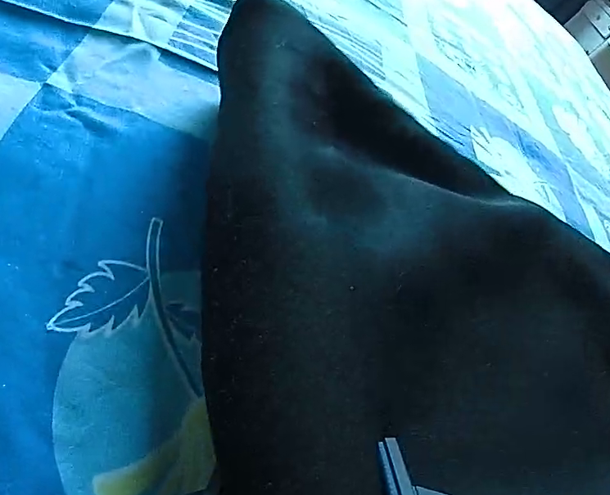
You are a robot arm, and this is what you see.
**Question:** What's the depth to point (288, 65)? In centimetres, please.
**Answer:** 19.1 cm

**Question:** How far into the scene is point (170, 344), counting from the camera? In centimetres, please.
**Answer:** 15.3 cm

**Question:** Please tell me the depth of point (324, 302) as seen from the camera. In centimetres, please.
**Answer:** 12.1 cm

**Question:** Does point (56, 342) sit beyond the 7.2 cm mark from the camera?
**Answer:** yes

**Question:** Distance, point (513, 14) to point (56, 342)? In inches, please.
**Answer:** 42.6 in

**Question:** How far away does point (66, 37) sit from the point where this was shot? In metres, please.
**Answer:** 0.211 m

